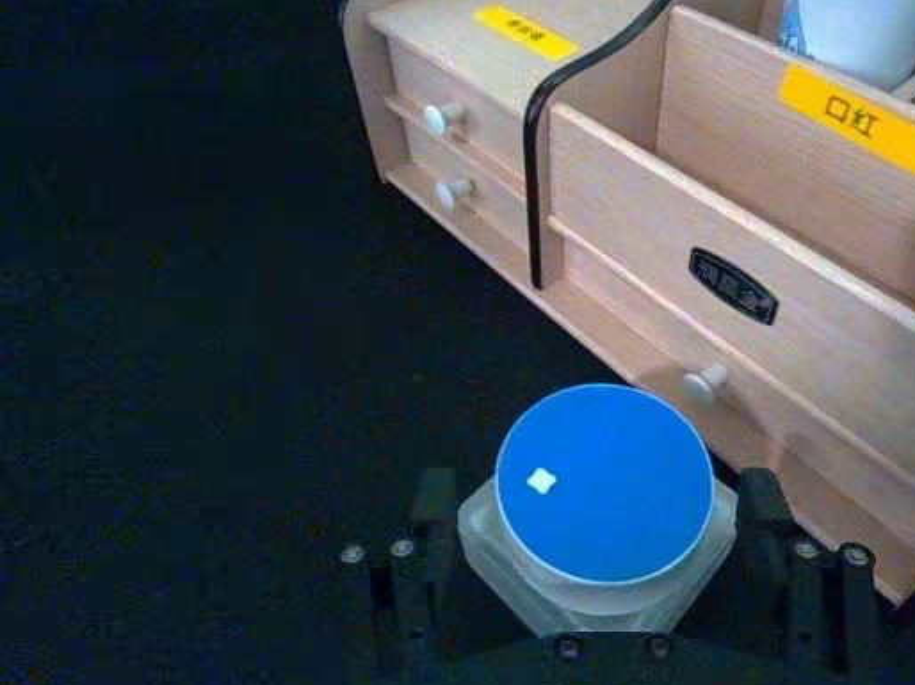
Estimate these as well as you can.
the round blue lid at (602,477) width = 5 cm
